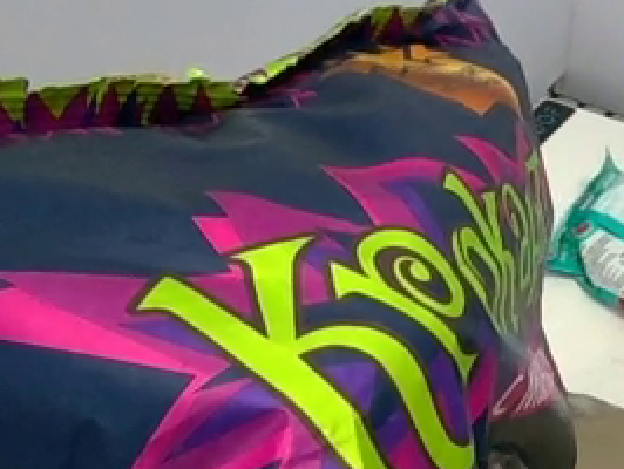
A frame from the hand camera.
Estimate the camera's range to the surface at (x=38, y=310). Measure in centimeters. Roughly 10.3 cm from the viewpoint.
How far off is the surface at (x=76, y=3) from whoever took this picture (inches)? It's 17.7 in away.
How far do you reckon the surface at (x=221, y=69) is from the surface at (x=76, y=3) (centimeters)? About 10.4 cm.
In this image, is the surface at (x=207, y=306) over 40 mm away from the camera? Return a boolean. True
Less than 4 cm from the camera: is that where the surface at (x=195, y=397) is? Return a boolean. False
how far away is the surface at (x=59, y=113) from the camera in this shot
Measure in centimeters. About 14.7 cm.
